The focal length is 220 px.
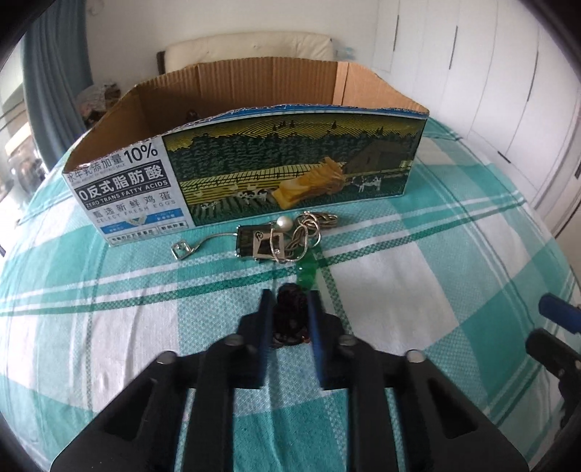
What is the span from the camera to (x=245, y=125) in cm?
11.0

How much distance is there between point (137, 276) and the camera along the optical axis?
0.440 feet

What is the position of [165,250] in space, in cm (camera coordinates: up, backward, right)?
(-0.8, -15.0, -9.2)

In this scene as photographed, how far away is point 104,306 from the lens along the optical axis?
11.7 centimetres

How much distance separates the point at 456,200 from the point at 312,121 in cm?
19.3

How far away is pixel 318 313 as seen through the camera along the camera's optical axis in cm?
9.8

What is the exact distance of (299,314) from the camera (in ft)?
0.373

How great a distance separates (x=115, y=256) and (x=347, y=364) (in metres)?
0.183

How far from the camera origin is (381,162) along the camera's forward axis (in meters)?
0.155

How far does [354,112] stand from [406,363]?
5.21 inches

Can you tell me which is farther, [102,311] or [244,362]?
[102,311]

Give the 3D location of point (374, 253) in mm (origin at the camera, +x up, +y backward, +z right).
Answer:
(-9, -151, 61)

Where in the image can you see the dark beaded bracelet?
[290,320]

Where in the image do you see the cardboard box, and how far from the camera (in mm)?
[276, 163], 136 mm

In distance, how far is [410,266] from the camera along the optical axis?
145mm

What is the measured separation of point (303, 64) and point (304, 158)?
21.0 centimetres

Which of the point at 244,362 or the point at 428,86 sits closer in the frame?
the point at 244,362

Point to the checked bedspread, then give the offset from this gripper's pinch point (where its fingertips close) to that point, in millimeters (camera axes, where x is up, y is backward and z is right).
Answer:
(418, 268), offset (14, -13, 95)

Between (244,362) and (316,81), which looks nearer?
(244,362)

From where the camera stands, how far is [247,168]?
133 millimetres
